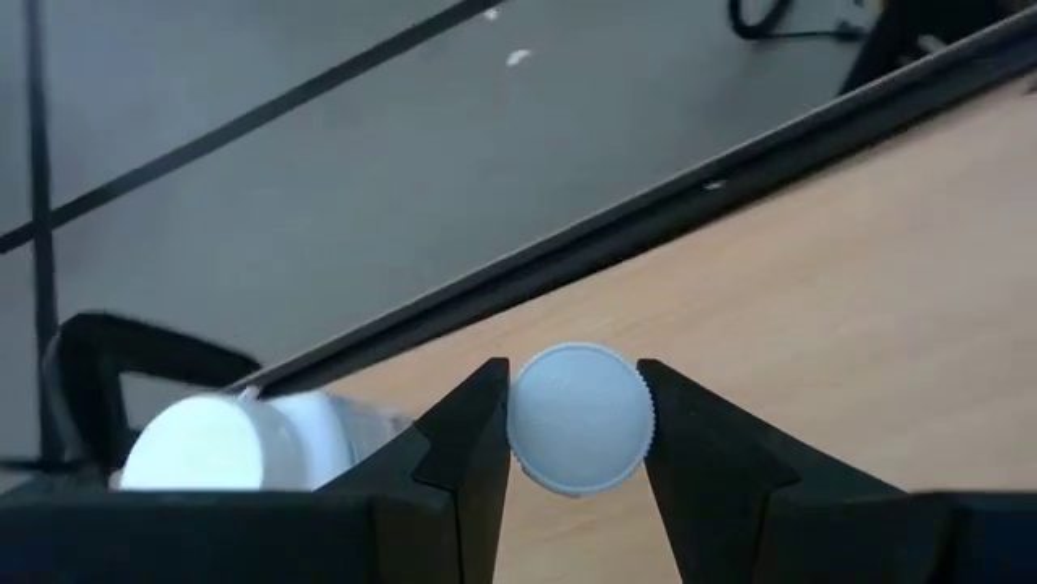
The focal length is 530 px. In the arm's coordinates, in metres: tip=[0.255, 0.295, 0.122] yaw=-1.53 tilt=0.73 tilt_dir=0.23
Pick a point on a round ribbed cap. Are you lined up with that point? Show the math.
Round ribbed cap: pixel (579, 417)
Spot straight below the gripper: (571, 389)
Error right in the image ≈ 0.003 m
Error up in the image ≈ -0.008 m
Image right, in the arm's axes = (cos(yaw), sin(yaw)) = (cos(-1.53), sin(-1.53)) = (0.041, -0.999)
Image up, in the arm's axes = (-sin(yaw), cos(yaw)) = (0.999, 0.041)
Move = error right × image right + error up × image up = 0.003 × (0.041, -0.999) + (-0.008) × (0.999, 0.041) = (-0.008, -0.003) m
Target = tip + move = (0.255, 0.295) + (-0.008, -0.003) = (0.247, 0.292) m
Length of the move = √((-0.008)² + (-0.003)²) = 0.009 m
Lined up (within 0.02 m)? 0.009 < 0.02, so yes
